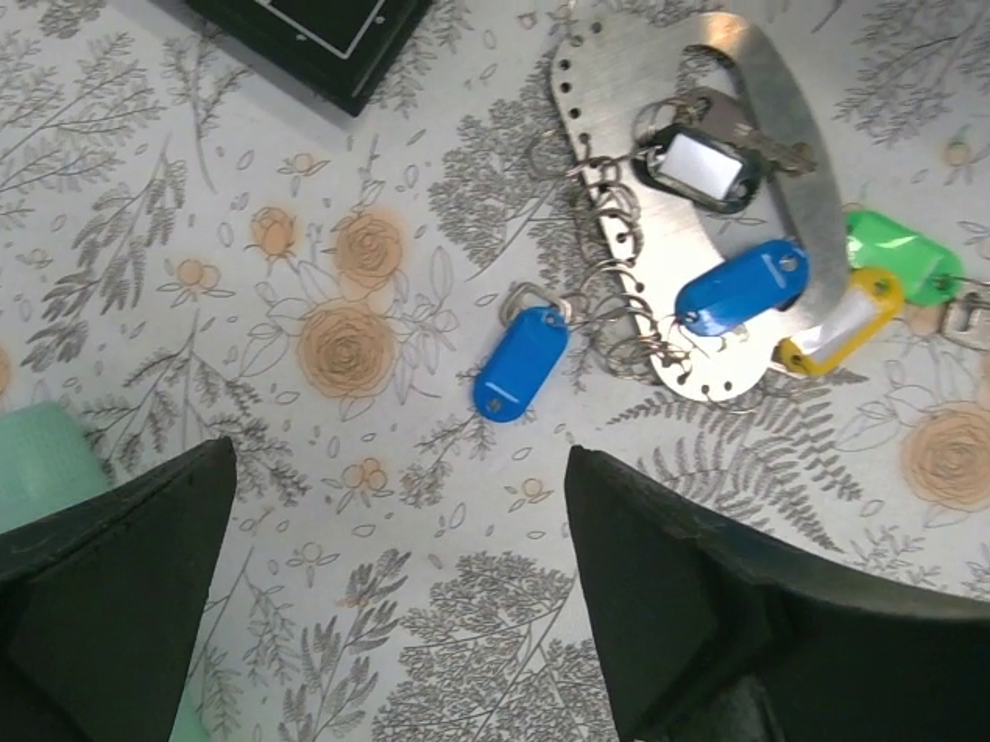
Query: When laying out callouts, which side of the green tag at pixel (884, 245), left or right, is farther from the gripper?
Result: right
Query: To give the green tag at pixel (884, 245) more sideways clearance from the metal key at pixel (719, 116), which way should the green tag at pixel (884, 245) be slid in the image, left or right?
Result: right
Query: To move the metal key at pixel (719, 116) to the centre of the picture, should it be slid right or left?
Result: left
